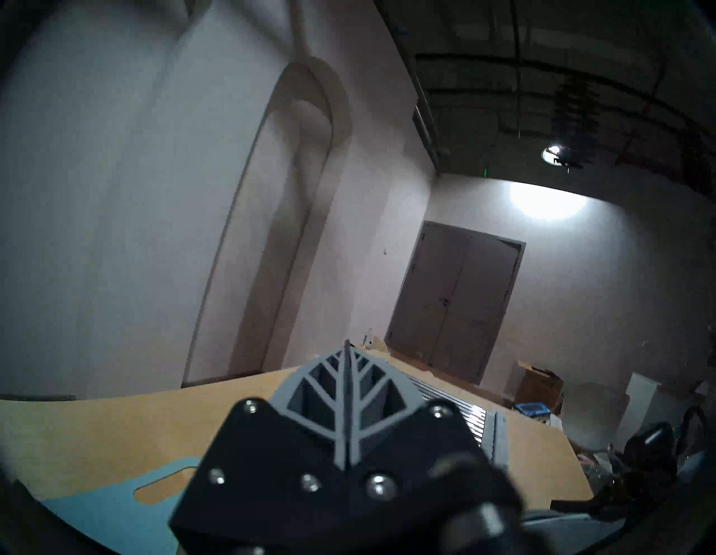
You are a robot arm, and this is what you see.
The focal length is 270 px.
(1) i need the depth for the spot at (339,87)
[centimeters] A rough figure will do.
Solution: 180 cm.
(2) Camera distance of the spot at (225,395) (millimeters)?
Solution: 370 mm.
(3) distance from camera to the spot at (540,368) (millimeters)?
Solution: 3200 mm.
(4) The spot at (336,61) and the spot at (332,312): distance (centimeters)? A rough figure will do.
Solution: 191 cm.
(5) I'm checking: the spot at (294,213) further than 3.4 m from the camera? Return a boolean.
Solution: False
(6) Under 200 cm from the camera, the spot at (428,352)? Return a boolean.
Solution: False
